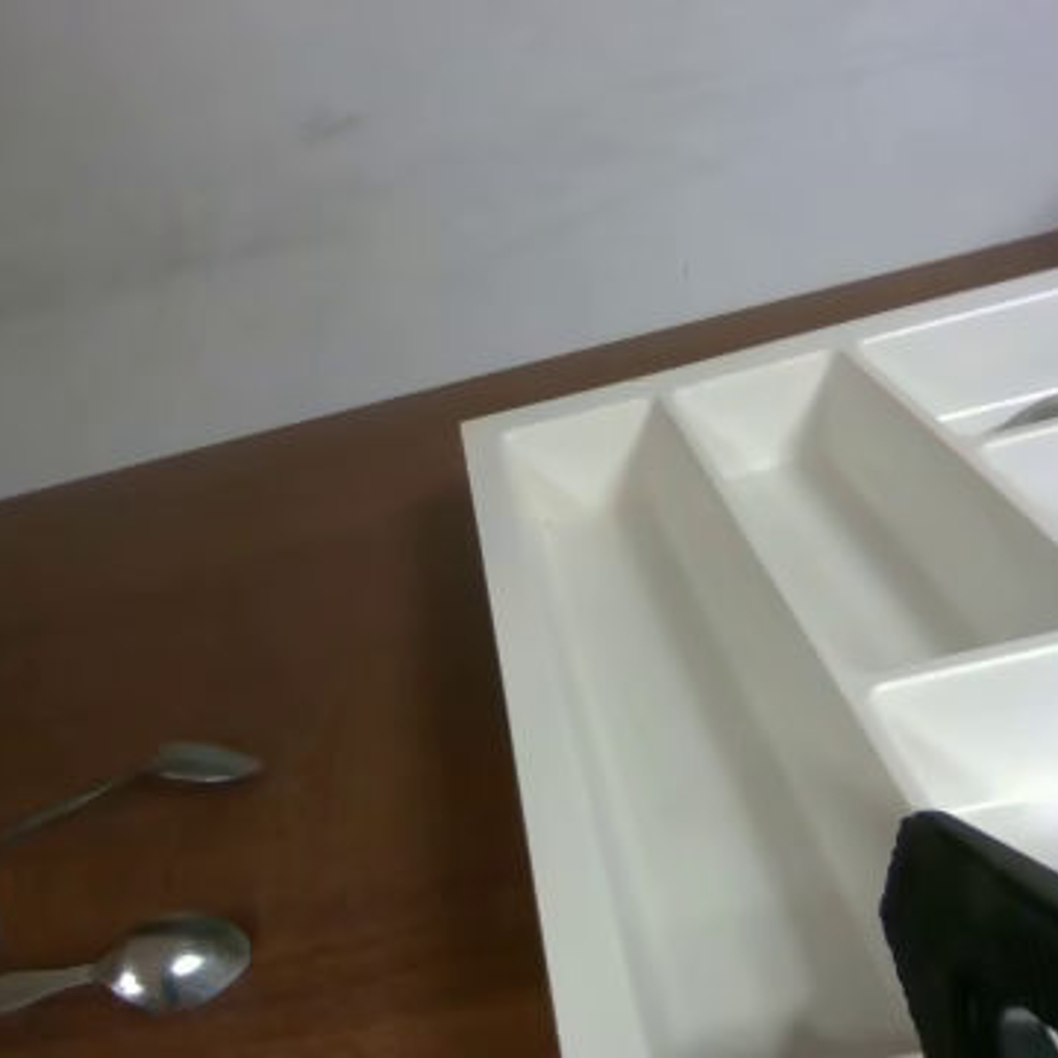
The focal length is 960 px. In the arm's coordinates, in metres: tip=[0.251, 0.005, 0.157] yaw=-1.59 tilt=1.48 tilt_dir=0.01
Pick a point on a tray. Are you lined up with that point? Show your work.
Tray: pixel (762, 586)
Spot straight below the gripper: below the image
Gap right in the image: about 0.076 m
Gap up in the image: about 0.195 m
Image right, in the arm's axes = (cos(yaw), sin(yaw)) = (cos(-1.59), sin(-1.59)) = (-0.019, -1.000)
Image up, in the arm's axes = (-sin(yaw), cos(yaw)) = (1.000, -0.019)
Move = gap right * image right + gap up * image up = 0.076 * (-0.019, -1.000) + 0.195 * (1.000, -0.019) = (0.194, -0.080) m
New position = tip + move = (0.251, 0.005) + (0.194, -0.080) = (0.445, -0.075) m
Distance to move = sqrt(0.194^2 + (-0.080)^2) = 0.210 m
Lined up (within 0.02 m)? 0.210 >= 0.02, so no
